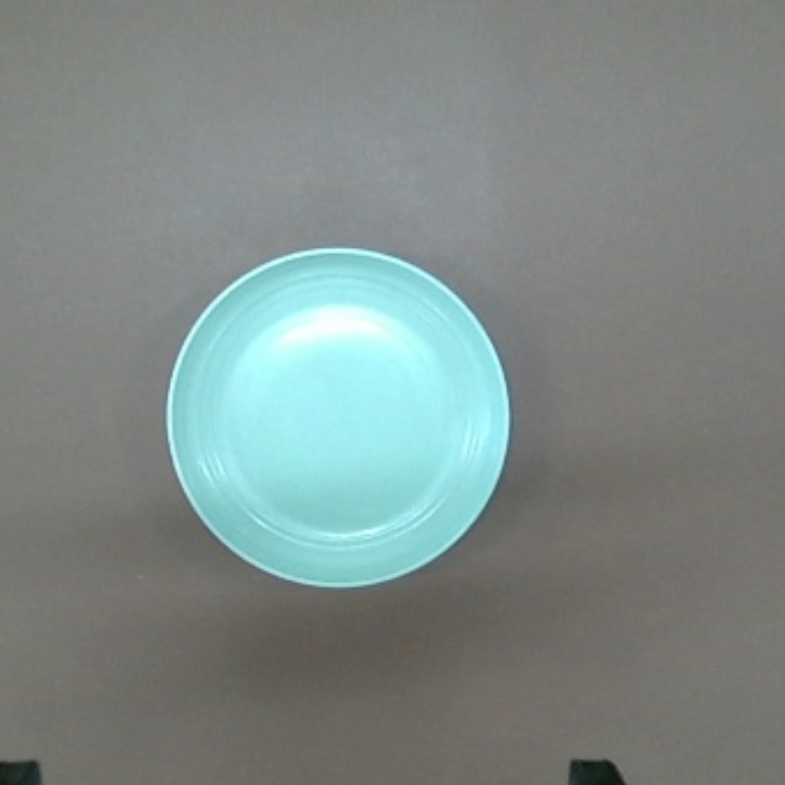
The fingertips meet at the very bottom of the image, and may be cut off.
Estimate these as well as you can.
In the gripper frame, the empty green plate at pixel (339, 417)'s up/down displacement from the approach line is 4 centimetres up.
